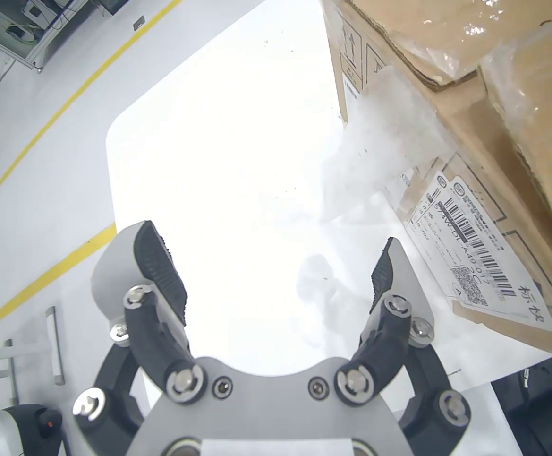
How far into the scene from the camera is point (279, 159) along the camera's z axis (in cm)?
29.9

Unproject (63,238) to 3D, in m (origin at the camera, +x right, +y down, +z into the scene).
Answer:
(-1.436, 0.070, 1.435)

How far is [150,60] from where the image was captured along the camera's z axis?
148.6 centimetres

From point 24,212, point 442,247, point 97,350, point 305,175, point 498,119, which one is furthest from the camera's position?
point 24,212

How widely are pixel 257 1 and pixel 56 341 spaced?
236.3 cm

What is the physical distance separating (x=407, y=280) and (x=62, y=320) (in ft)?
6.201

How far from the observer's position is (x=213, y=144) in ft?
1.118

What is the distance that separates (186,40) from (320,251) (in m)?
1.792

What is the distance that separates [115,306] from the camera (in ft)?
0.260

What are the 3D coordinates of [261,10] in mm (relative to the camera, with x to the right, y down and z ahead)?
(-24, -363, 359)

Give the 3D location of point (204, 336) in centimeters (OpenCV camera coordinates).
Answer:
(-9.3, 14.2, 29.0)

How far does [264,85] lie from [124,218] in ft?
1.030

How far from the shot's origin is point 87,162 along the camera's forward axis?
59.20 inches

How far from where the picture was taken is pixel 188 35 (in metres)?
1.402

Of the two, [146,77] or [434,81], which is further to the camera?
[146,77]

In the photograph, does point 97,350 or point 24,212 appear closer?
point 97,350

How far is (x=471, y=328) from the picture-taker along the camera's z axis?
19.9 cm

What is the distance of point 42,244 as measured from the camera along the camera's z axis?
1518 millimetres

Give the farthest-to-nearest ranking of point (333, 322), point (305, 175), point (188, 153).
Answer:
point (188, 153) → point (305, 175) → point (333, 322)

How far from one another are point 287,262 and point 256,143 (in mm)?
170

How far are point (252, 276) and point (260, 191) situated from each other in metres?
0.111

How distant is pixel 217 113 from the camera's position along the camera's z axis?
0.349 m

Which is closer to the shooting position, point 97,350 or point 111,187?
point 111,187
